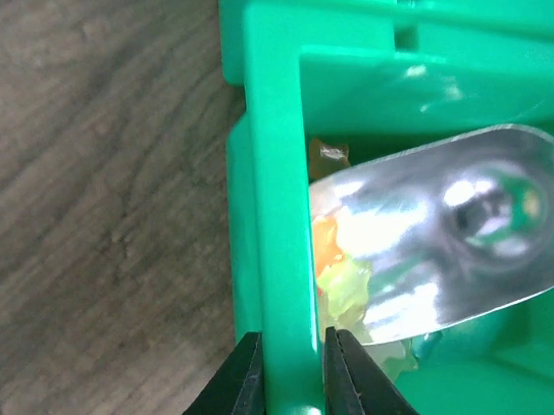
Q: the depth at the scoop @ (456, 237)? A rough figure will do. Use a full sentence.
A: Seen from the camera, the scoop @ (456, 237) lies at a depth of 14 centimetres.
Q: Looking at this photo, what's the depth of the point at (304, 54)? A rough figure will do. Use a full sentence.
A: Judging by eye, the point at (304, 54) is 8 centimetres from the camera.
Q: The point at (304, 54) and the scoop @ (456, 237): distance? A rough figure will do. Use a full sentence.
A: The point at (304, 54) and the scoop @ (456, 237) are 9 centimetres apart.
Q: distance from the point at (495, 227) to the point at (160, 342)? A rough figure will do. Use a full sentence.
A: The point at (495, 227) and the point at (160, 342) are 12 centimetres apart.
Q: how far away is the point at (139, 148) from the point at (34, 10)
A rough figure will do. Use a full sentence.
A: The Euclidean distance from the point at (34, 10) to the point at (139, 148) measures 6 centimetres.
Q: From where this photo was taken, how far away is the point at (219, 153)? A rough figure will do. Use a full sentence.
A: In this image, the depth of the point at (219, 153) is roughly 15 centimetres.
Q: depth of the point at (448, 404)
A rough figure will do. Use a full sentence.
A: The camera sees the point at (448, 404) at a depth of 14 centimetres.
